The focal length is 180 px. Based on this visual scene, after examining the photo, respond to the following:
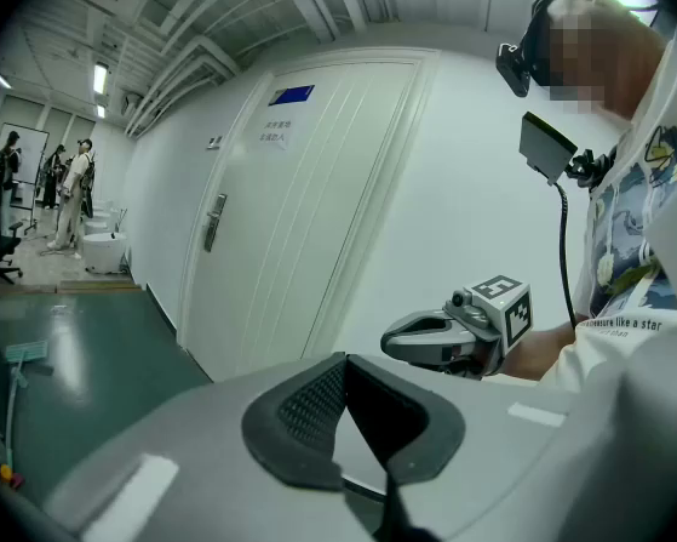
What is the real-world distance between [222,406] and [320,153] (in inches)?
32.06

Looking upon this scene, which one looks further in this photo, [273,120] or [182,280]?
[182,280]

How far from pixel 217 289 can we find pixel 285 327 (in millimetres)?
494

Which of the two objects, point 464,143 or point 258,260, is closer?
point 464,143

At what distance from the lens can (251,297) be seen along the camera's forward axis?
0.794m

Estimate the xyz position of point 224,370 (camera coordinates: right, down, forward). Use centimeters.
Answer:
(-65.9, 57.4, 89.4)

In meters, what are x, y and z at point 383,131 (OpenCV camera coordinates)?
(0.165, -0.525, 0.574)

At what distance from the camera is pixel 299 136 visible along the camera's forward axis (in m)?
0.709

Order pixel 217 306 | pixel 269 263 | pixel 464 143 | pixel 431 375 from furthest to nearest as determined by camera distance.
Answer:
pixel 217 306 → pixel 269 263 → pixel 464 143 → pixel 431 375

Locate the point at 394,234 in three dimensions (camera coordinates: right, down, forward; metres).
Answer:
(0.177, -0.116, 0.557)

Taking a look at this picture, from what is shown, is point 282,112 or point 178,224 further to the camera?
point 178,224

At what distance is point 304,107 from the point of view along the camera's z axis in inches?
27.85

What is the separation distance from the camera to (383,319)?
569 mm

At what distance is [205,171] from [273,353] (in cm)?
122.5

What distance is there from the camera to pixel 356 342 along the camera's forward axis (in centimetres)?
60.4

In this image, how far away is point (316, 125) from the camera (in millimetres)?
679

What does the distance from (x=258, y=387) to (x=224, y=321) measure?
1018 mm

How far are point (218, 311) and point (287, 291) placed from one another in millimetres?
508

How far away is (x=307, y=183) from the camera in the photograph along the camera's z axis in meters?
0.689

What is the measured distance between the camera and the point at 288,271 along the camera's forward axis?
71.5 cm

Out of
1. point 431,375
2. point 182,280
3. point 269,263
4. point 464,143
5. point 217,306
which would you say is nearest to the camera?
point 431,375

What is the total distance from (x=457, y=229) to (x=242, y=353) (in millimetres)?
1054

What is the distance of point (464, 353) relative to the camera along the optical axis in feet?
0.580
